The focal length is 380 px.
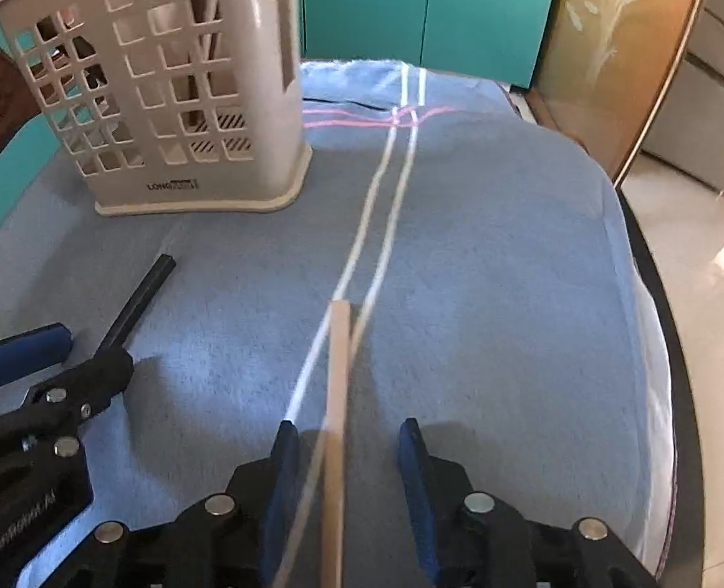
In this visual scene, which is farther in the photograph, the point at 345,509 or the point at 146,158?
the point at 146,158

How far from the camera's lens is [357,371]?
135 millimetres

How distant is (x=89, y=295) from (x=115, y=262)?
0.072 ft

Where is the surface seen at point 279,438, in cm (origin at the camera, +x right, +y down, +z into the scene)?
(-2.4, 4.1, 10.3)

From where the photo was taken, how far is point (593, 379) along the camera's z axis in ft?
0.417

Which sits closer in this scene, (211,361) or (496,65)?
(211,361)

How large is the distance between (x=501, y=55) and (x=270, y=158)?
1368mm

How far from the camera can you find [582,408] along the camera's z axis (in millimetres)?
121

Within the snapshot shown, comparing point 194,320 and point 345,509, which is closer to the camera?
point 345,509

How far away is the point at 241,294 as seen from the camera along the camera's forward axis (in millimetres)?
156

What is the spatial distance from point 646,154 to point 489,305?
5.226ft

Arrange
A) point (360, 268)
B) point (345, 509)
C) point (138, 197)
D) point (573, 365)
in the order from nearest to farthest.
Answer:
point (345, 509)
point (573, 365)
point (360, 268)
point (138, 197)

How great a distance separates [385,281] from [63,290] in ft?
0.541

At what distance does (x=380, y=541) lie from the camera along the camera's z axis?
0.329 ft

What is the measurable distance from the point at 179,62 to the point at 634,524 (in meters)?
0.245

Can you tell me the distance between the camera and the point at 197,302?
15.3cm

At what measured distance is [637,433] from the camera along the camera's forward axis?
4.45 inches

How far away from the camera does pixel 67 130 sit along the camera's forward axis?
14.1 centimetres

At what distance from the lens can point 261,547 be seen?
6.2cm

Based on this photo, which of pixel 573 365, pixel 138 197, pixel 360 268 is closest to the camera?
pixel 573 365

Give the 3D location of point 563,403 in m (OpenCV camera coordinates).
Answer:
(0.074, 0.038, 0.123)

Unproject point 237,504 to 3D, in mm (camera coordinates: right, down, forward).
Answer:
(-27, 45, 71)

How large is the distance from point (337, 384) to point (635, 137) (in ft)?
2.719
